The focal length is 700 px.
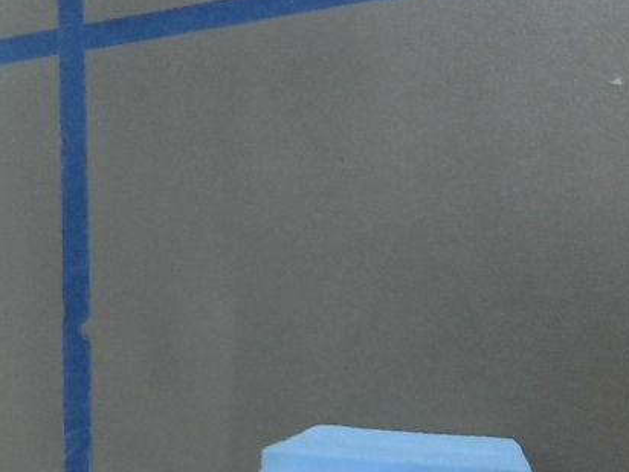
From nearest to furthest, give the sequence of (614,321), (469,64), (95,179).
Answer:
(614,321), (469,64), (95,179)

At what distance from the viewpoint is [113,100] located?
248mm

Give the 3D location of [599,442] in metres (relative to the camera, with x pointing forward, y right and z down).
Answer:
(0.198, 0.081, 0.059)

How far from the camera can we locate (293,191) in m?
0.23

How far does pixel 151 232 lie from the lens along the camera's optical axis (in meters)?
0.24

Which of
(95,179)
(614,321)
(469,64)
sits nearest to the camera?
(614,321)

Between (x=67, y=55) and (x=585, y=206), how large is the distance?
0.601 feet

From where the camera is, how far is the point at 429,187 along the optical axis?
0.22m

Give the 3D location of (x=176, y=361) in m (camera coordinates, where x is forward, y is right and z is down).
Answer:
(0.228, -0.045, 0.041)

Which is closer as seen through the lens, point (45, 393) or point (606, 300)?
point (606, 300)

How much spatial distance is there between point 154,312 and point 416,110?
107 mm

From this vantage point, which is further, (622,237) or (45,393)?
(45,393)

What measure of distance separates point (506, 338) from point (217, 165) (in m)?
0.11

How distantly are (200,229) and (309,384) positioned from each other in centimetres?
6.2

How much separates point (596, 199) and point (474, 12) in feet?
0.23

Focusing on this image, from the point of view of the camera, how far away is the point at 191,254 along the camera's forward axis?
233 mm

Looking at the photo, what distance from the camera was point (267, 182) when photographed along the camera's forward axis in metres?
0.23

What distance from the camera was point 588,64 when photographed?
0.21 meters

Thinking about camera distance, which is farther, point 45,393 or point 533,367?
point 45,393

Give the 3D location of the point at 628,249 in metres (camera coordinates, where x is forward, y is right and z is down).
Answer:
(0.204, 0.092, 0.004)

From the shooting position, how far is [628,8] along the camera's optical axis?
0.21 metres

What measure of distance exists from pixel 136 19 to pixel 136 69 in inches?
0.73

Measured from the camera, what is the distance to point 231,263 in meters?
0.23
